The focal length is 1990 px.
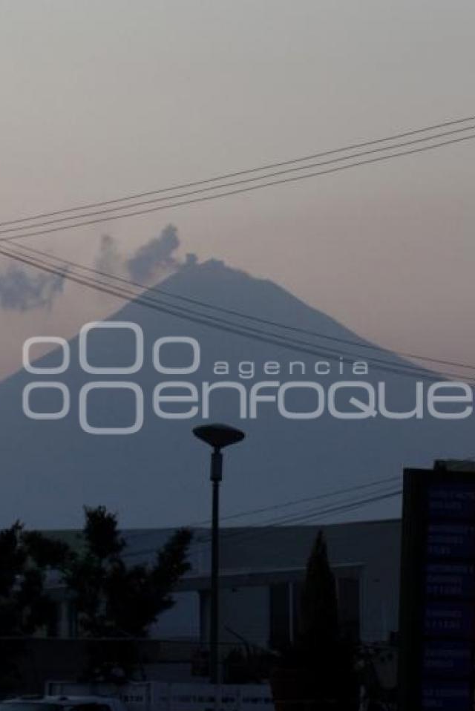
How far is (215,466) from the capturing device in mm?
30966

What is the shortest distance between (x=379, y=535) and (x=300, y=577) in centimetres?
353

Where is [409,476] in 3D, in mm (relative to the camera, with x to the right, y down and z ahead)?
(1118, 790, 12933)

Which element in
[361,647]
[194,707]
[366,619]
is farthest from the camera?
[366,619]

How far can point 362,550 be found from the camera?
221 feet

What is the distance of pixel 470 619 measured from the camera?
42.4 feet

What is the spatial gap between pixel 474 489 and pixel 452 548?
429 millimetres

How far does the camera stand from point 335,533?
69.8 metres

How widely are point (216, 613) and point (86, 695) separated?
3316mm

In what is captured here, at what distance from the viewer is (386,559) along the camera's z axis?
215 feet

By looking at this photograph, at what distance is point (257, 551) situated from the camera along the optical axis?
76049 millimetres

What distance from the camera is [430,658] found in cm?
1280

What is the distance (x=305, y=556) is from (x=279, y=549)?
3.85 feet

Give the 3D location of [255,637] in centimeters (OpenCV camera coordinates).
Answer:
(63, 968, 6821)

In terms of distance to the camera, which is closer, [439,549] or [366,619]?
[439,549]

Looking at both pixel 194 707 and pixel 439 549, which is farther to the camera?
pixel 194 707

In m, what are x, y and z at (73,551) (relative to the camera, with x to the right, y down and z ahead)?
(-4.43, 5.31, 53.68)

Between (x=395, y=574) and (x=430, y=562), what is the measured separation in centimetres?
5297

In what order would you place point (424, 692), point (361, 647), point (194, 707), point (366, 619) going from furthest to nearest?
point (366, 619)
point (361, 647)
point (194, 707)
point (424, 692)

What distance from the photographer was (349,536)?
68.5 metres

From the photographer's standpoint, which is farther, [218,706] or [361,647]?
[361,647]

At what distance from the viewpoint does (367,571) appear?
6531 cm

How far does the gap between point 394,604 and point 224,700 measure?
1293 inches
